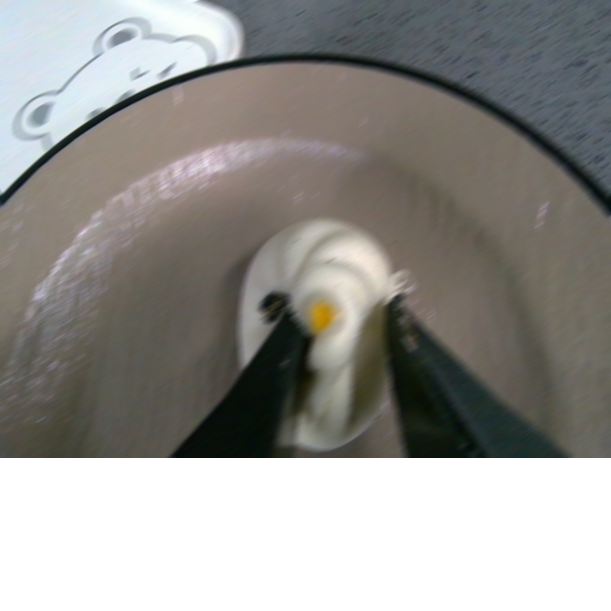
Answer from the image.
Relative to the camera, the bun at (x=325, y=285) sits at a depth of 8 cm.
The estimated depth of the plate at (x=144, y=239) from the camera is 15 cm.
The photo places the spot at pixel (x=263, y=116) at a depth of 14 cm.
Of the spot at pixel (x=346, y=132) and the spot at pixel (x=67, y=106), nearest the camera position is the spot at pixel (x=346, y=132).
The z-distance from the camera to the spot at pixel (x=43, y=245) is 14 cm.
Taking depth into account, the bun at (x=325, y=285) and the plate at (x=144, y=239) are 9 cm apart.
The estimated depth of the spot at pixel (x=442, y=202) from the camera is 12 cm.
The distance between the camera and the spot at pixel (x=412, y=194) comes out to 13 cm.
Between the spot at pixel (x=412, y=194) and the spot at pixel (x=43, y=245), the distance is 13 cm.
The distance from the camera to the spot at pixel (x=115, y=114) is 14 cm.
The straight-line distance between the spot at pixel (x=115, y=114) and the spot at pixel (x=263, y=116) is 6 cm.
